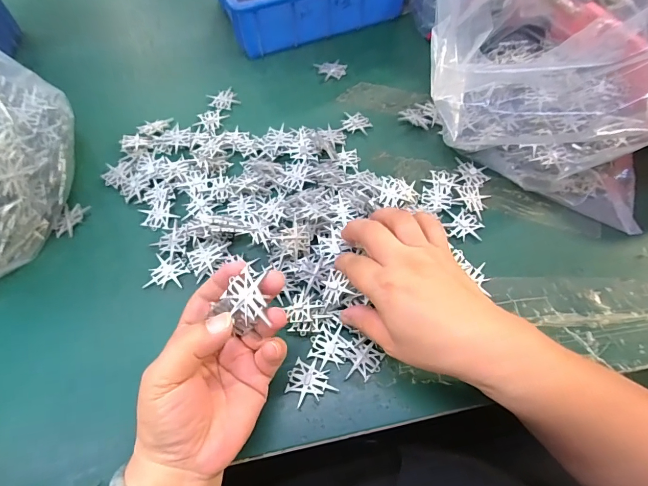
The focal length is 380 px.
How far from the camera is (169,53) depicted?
506mm

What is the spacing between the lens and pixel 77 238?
364mm

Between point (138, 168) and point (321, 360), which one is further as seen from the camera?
point (138, 168)

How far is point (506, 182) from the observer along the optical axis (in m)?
0.382

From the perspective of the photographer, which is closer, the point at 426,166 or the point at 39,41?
the point at 426,166

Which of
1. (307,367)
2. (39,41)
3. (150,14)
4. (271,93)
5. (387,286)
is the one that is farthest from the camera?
(150,14)

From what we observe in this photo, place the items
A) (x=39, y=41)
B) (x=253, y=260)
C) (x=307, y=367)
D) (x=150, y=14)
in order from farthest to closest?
1. (x=150, y=14)
2. (x=39, y=41)
3. (x=253, y=260)
4. (x=307, y=367)

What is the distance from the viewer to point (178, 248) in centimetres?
34.5

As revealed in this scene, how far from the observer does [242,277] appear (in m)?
0.242

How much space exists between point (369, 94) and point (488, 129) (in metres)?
0.146

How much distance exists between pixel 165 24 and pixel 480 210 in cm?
50.9

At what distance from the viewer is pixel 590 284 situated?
0.331 metres

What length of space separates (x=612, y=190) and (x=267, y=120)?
36.2cm

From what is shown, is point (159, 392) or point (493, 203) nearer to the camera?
point (159, 392)

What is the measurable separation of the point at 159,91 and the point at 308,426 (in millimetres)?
414

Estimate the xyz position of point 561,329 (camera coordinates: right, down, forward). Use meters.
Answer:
(0.196, 0.071, 0.311)

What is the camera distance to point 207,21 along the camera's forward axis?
541 millimetres

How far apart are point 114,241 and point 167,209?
0.057 metres

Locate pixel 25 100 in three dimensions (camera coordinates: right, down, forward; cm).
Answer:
(-27.4, -13.1, 34.7)

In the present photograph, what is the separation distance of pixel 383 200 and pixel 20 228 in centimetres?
32.9

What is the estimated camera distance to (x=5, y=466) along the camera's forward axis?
0.905 ft

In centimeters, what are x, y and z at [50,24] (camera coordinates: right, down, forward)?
(-39.8, -31.8, 55.0)

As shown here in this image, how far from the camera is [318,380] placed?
291mm
